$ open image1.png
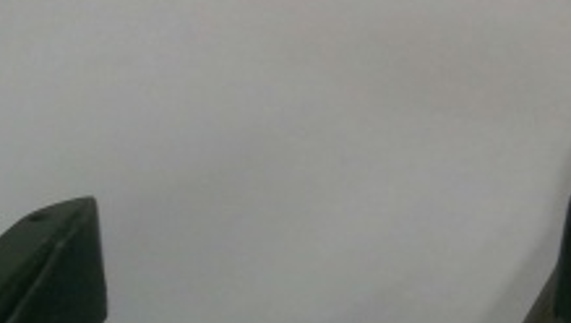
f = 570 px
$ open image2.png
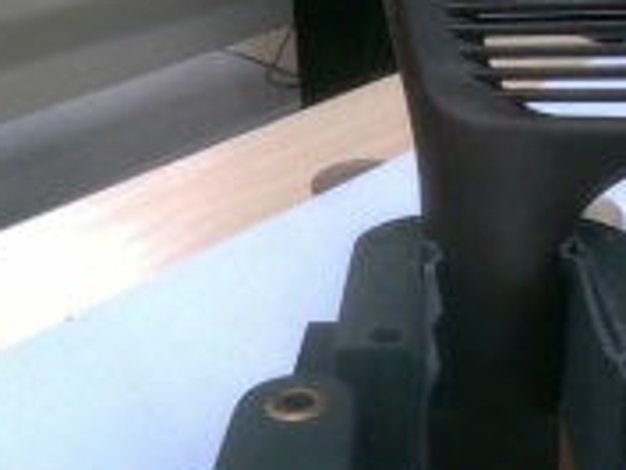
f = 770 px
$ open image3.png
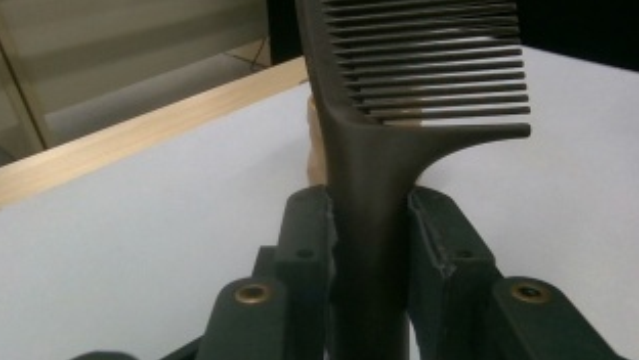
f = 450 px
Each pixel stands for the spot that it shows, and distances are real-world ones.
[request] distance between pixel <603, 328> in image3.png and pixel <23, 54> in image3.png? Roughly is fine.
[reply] My estimate is 146 centimetres.
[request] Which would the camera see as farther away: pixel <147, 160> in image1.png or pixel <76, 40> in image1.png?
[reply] Pixel <76, 40> in image1.png, by depth.
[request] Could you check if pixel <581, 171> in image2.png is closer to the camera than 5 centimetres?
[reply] No.
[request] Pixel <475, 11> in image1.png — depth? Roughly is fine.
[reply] Around 25 centimetres.
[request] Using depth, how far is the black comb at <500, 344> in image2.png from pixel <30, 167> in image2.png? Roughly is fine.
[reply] Approximately 179 centimetres.
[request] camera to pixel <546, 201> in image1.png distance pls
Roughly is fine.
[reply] It's 18 centimetres away.
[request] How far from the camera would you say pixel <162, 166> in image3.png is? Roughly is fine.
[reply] Somewhere near 36 centimetres.
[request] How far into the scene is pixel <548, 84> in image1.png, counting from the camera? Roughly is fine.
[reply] Its depth is about 22 centimetres.
